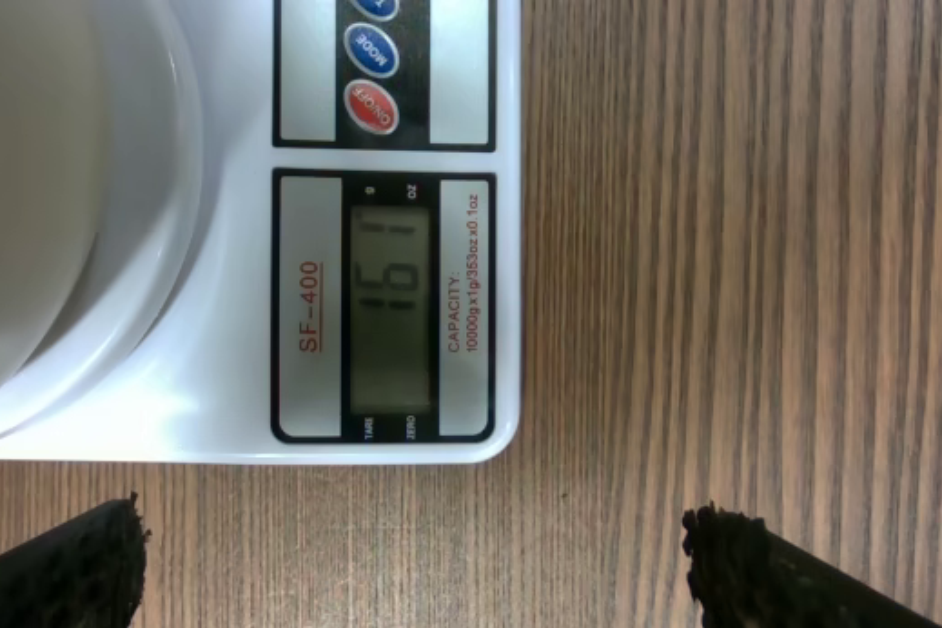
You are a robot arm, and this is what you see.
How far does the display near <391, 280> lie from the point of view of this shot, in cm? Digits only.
14.7
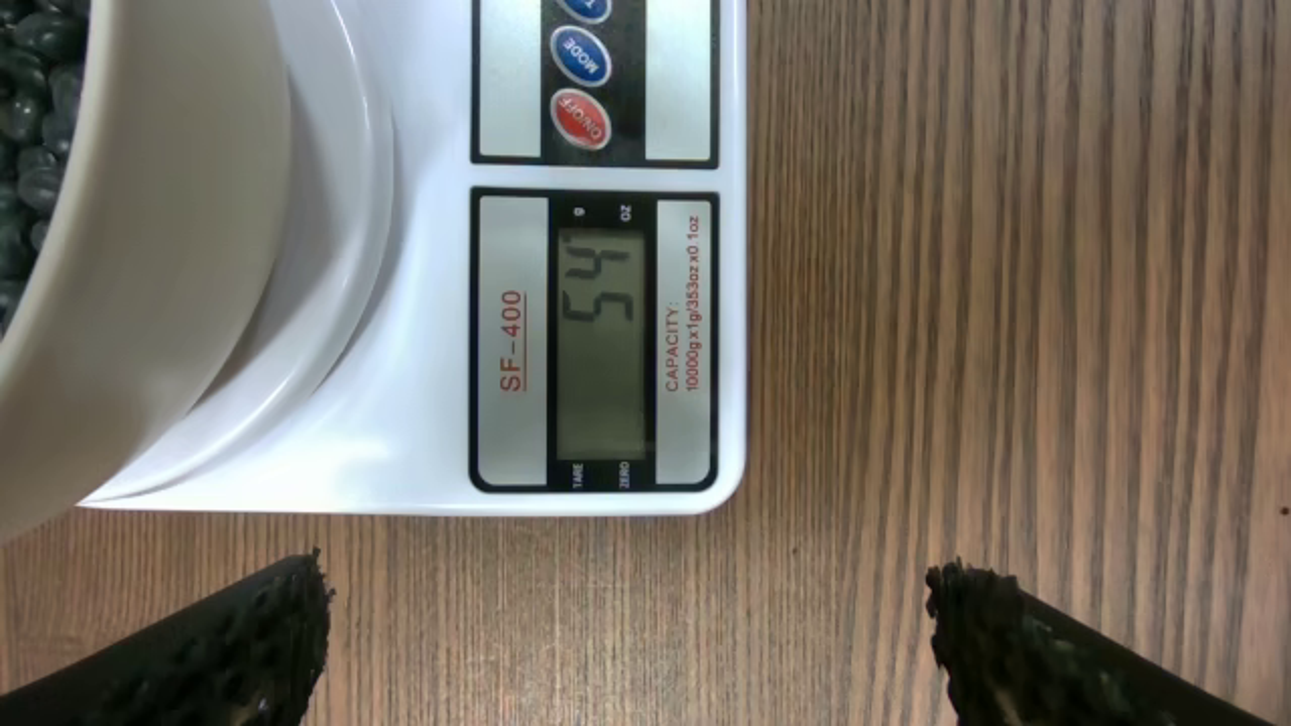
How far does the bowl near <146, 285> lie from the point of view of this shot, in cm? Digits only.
7.9
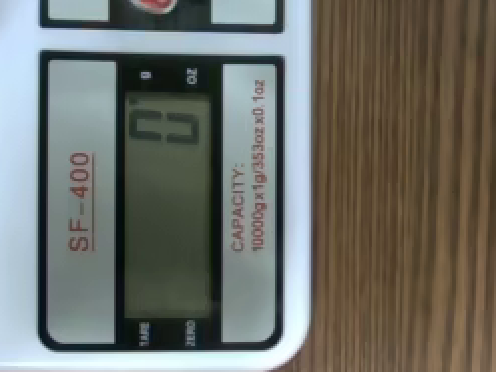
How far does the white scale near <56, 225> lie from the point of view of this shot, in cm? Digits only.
14.6
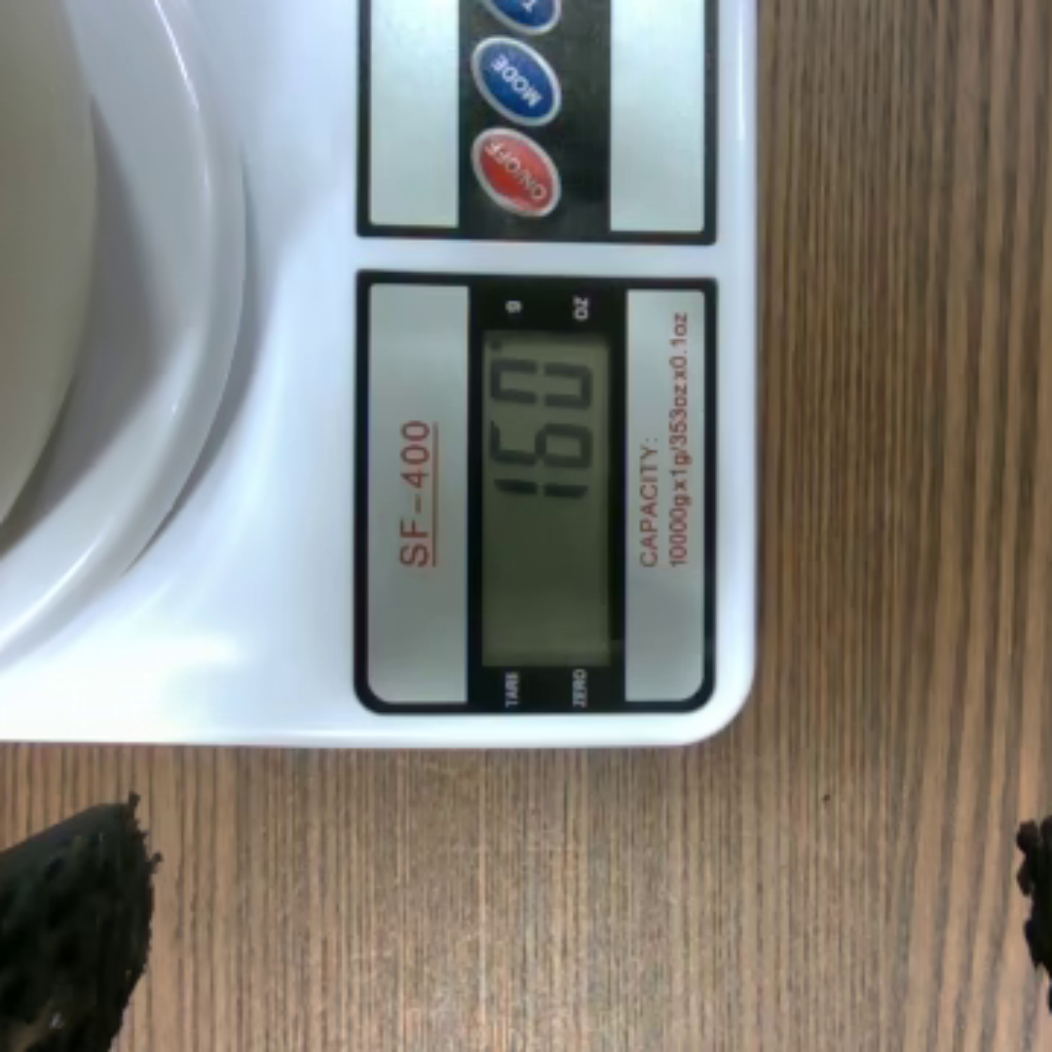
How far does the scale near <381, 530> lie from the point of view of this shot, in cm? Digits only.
14.6
